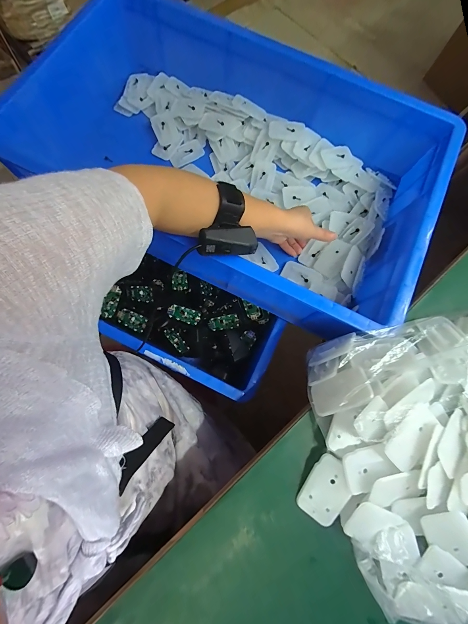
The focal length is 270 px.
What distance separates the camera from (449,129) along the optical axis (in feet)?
1.359

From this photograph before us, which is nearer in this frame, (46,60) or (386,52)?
(46,60)

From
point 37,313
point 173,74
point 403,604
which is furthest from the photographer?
point 173,74

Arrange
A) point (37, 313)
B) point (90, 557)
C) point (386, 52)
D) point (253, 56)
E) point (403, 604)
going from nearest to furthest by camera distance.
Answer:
point (37, 313)
point (90, 557)
point (403, 604)
point (253, 56)
point (386, 52)

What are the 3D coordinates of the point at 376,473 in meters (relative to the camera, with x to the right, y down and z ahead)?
(0.151, 0.172, 0.293)

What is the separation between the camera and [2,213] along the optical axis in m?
0.141

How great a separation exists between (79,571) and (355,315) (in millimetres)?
371

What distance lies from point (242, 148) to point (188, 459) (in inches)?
22.58

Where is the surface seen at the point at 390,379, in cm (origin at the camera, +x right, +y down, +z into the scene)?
(17.8, 7.6, 31.1)

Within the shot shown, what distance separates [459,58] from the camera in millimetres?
1192

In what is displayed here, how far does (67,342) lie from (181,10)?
59.8cm

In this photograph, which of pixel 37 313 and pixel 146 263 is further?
pixel 146 263

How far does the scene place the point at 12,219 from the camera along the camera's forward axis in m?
0.144

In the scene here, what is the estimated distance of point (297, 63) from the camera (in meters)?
0.446

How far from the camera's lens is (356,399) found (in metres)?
0.300

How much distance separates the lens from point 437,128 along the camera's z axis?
421 millimetres

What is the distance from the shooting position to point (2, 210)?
0.142 meters

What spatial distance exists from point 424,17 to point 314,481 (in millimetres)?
2171

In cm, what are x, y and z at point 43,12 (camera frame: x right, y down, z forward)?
(-74.2, -116.3, 98.4)

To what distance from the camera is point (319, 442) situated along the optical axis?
0.324m

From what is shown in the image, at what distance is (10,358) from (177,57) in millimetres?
642

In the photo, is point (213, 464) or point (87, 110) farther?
point (87, 110)

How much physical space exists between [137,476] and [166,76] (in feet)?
2.312
